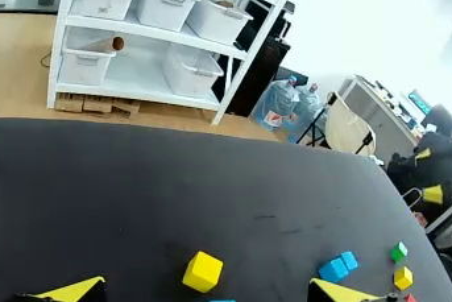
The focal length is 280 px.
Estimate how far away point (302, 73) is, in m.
2.66
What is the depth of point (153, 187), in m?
0.36
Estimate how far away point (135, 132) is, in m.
0.42
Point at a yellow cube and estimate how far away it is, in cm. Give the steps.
Pixel: (203, 272)
Edges: (187, 265), (218, 280)
Apparent size = sqrt((218 - 187)^2 + (280 - 265)^2) = 34 px
Physical size ≈ 3.6 cm
Depth = focal length * physical size / apparent size = 280 * 3.6 / 34 = 29.6 cm
